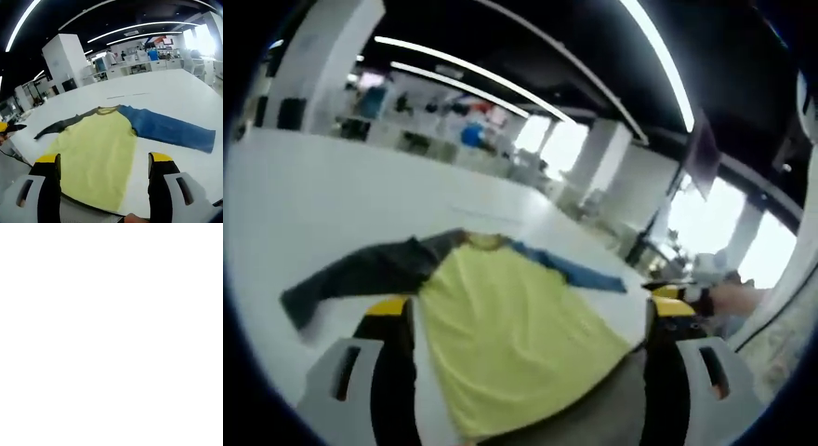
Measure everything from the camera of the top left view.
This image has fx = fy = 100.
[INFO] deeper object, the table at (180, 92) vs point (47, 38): Point (47, 38).
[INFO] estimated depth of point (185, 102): 35.0 cm.
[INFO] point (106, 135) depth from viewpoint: 34.2 cm.
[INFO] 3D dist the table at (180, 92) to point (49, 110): 110.9 cm.
